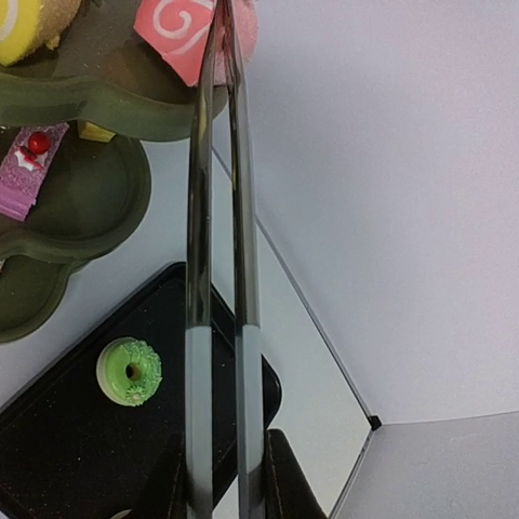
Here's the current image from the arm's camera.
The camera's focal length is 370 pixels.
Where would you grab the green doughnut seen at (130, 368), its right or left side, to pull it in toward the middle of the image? right
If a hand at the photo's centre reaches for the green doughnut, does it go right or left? left
